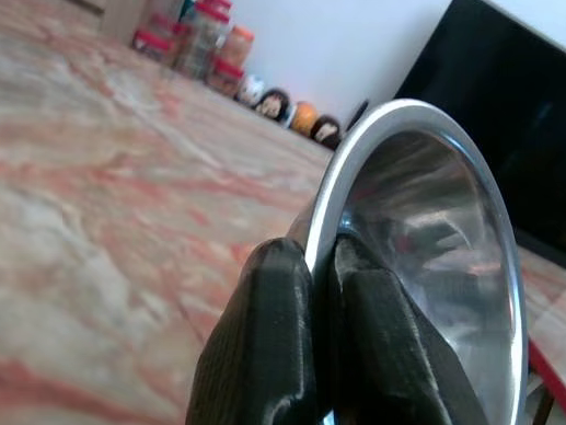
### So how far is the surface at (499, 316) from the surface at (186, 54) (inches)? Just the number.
50.2

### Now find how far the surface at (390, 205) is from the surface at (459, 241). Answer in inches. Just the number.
1.3

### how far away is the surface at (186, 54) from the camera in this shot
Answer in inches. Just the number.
50.6

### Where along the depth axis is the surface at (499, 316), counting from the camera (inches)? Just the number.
6.4

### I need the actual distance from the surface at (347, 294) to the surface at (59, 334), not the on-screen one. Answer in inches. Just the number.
7.4

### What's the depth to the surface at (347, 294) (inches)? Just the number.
2.8

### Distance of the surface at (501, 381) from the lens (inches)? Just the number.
6.1

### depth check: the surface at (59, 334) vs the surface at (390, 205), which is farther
surface at (59, 334)

